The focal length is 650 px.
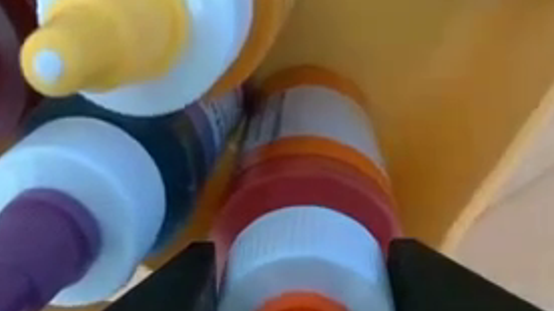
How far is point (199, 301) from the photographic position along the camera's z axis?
0.082 meters

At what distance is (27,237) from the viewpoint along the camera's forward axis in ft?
0.258

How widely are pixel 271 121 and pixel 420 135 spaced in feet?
0.180

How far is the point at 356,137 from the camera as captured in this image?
12.3 cm

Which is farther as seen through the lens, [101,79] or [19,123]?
[19,123]

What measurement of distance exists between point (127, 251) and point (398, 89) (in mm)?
105

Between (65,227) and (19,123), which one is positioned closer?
(65,227)

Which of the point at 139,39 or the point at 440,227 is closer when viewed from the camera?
the point at 139,39

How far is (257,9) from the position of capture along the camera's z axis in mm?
91

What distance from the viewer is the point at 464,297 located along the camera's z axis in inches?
3.23

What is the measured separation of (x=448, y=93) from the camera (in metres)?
0.167

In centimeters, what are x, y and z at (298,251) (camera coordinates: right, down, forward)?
(0.3, 1.3, 9.0)

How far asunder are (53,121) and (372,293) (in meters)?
0.056

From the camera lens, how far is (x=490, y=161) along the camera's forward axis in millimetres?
131

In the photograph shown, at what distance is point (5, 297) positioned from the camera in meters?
0.073

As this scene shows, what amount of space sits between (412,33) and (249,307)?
0.104 m

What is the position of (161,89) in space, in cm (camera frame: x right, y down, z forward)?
(-1.5, -0.9, 8.3)

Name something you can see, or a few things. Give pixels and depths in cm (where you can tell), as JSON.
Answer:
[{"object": "food coloring bottles", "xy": [117, 89]}, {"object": "tray", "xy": [456, 49], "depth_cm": 16.8}, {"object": "orange-capped bottle", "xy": [302, 269], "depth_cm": 8.9}]
